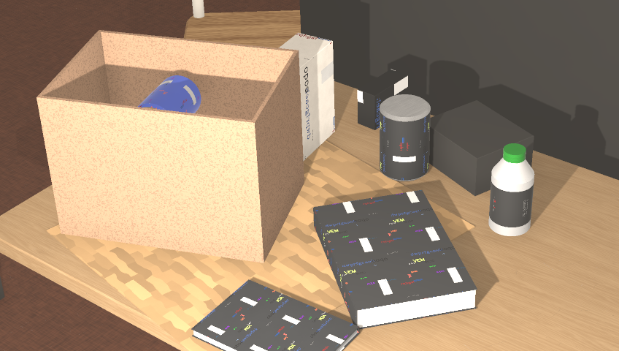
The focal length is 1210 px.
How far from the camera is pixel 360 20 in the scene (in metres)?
2.114

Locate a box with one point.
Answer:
(378,94)

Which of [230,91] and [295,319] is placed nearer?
[295,319]

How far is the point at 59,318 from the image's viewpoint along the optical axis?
278.9cm

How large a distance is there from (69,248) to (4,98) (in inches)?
82.74

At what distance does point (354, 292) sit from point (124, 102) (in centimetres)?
49.9

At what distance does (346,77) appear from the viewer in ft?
7.217

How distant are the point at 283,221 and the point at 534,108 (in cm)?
50.7

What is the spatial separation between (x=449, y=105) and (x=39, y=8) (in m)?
2.463

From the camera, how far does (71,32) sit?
402.5 centimetres

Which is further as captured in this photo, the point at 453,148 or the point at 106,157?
the point at 453,148

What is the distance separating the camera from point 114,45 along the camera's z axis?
5.729 ft

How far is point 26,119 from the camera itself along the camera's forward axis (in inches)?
139.94

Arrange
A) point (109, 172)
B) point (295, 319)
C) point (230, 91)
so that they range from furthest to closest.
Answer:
point (230, 91), point (109, 172), point (295, 319)

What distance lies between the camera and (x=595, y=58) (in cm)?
184.6

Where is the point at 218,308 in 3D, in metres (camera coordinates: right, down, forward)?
(-0.115, 0.169, 1.537)

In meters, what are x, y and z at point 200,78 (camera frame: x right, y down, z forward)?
(-0.156, -0.139, 1.737)

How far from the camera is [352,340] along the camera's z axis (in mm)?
1495

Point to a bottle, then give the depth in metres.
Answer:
(512, 192), 1.630 metres
